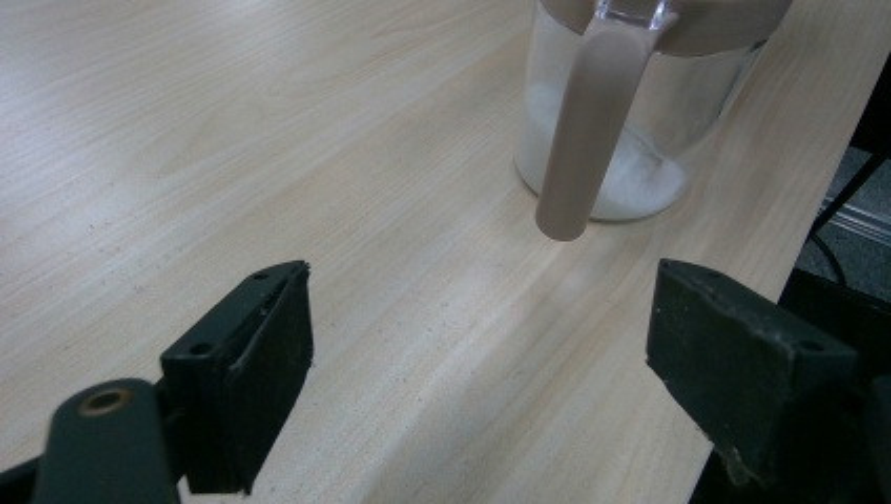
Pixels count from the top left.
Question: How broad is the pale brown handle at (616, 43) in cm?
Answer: about 1.7 cm

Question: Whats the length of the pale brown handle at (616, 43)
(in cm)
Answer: about 6.7 cm

